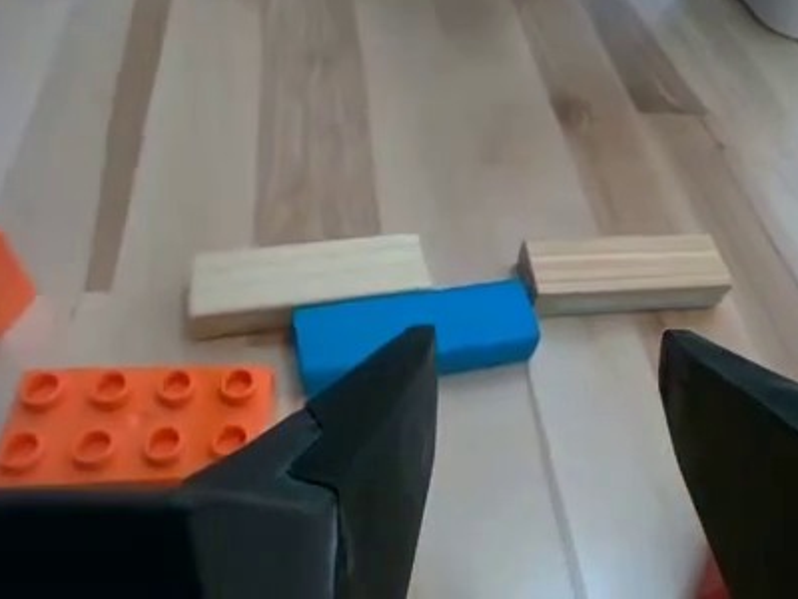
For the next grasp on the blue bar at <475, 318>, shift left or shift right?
Left, as far as I can tell.
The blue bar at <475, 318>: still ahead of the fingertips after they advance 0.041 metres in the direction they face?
Yes.
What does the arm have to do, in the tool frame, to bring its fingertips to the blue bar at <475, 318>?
It's 0.016 metres left, 0.040 metres down and 0.091 metres forward.
